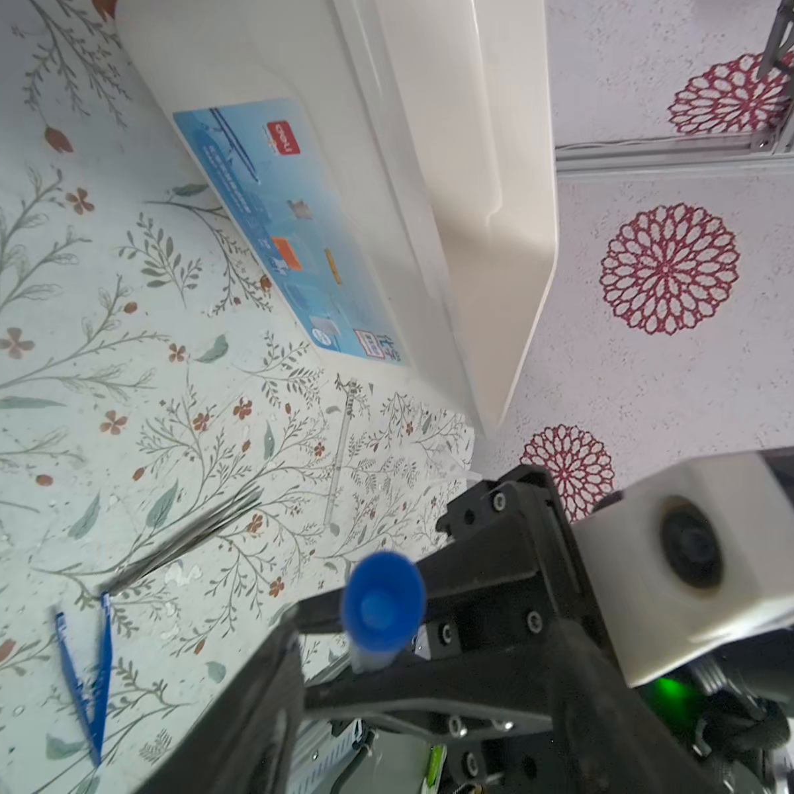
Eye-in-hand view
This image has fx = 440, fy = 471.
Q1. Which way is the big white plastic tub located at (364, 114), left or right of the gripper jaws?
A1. Confirmed: left.

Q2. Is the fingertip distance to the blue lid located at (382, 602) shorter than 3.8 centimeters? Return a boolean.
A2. true

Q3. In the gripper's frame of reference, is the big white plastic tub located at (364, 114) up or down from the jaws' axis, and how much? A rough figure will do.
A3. It's 0.10 meters up.

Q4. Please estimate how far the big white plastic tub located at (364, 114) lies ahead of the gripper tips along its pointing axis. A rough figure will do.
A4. Still 0.15 meters.

